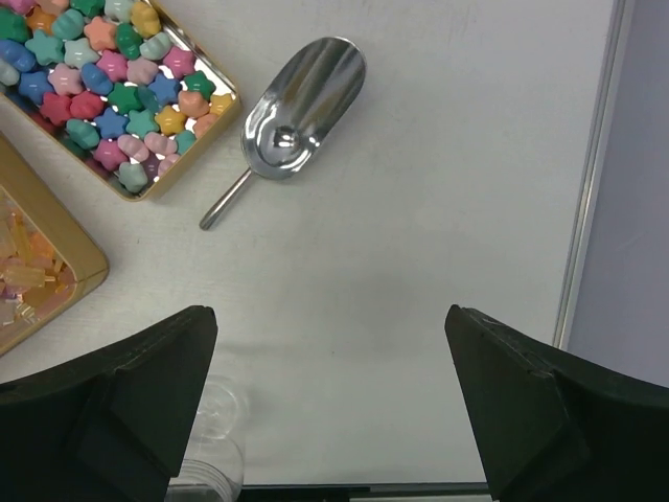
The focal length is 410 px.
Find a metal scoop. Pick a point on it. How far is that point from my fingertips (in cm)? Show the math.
Where the fingertips would meet: pixel (324, 301), depth ≈ 14.9 cm
Metal scoop: pixel (298, 110), depth ≈ 32.3 cm
Ahead = object depth - fingertip depth = 32.3 - 14.9 = 17.4 cm
Right of the fingertips ≈ -2.4 cm
Down from the fingertips ≈ -12.8 cm
Straight-line distance = sqrt(ahead^2 + right^2 + down^2) = sqrt(17.4^2 + (-2.4)^2 + (-12.8)^2) = 21.7 cm
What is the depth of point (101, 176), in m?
0.286
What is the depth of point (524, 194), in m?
0.391
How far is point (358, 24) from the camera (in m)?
0.344
